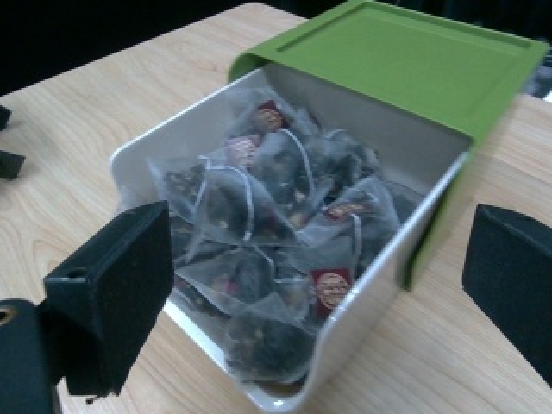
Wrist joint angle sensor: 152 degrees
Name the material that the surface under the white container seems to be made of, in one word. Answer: Wood
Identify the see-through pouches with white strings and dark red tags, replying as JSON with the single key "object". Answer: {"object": "tea bags"}
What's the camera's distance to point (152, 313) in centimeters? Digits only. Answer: 8.5
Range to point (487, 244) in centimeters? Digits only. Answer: 8.7
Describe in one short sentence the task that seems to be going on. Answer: The gripper seems to be reaching for tea bags in an open container.
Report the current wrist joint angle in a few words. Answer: 152 degrees
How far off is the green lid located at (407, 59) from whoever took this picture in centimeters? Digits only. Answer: 22.1
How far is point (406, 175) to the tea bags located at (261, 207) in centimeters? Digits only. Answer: 10.6
